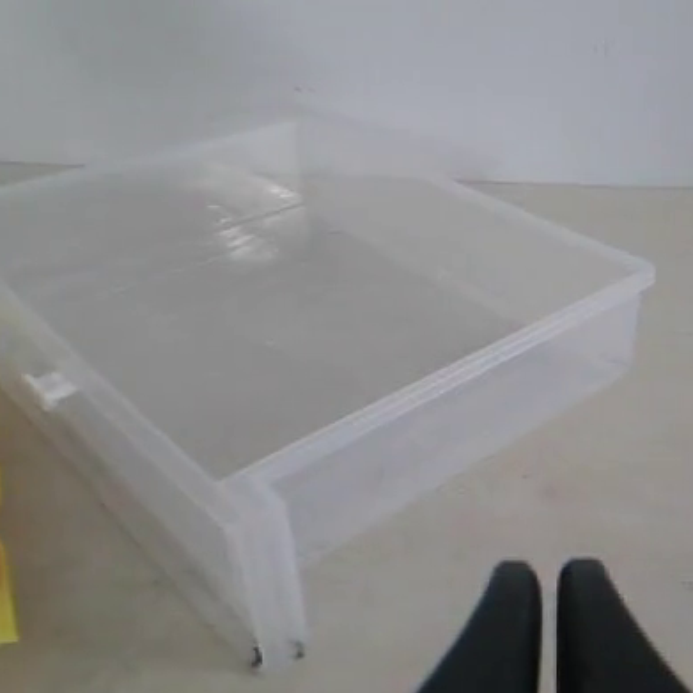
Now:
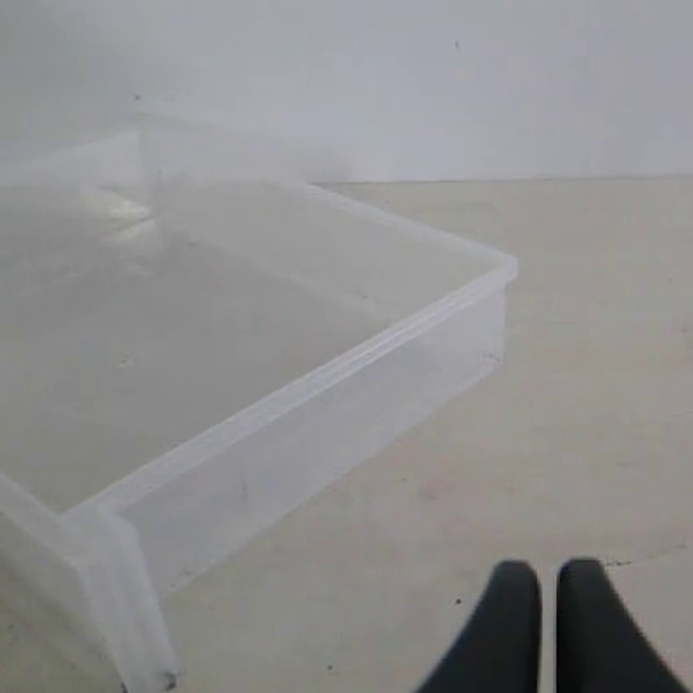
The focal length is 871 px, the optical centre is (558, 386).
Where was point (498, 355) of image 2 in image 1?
[624, 362]
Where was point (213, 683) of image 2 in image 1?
[339, 656]
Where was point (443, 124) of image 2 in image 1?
[582, 129]
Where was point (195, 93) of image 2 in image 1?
[349, 88]
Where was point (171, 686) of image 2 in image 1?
[299, 655]
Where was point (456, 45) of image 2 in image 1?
[602, 51]
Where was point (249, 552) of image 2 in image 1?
[376, 533]
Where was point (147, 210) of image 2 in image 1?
[297, 198]
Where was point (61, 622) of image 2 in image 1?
[202, 583]
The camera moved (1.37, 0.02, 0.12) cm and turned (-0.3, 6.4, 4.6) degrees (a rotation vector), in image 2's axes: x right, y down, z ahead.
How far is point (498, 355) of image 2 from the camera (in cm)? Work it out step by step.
Same point in image 1: (624, 362)
Lens distortion: small
Corrected for the turn = (624, 362) rotated by (0.3, -6.4, -4.6) degrees = (524, 356)
Disparity in x = 524 − 498 = 26 px
Pixels from centre = 524 − 558 = -34 px
Depth = (focal length × move right − pixels from centre × move ahead) / disparity = (871 × 1.37 − (-34) × 0.12) / 26 = (1193.27 − (-4.08)) / 26 = 1197.35 / 26 = 46.1 cm
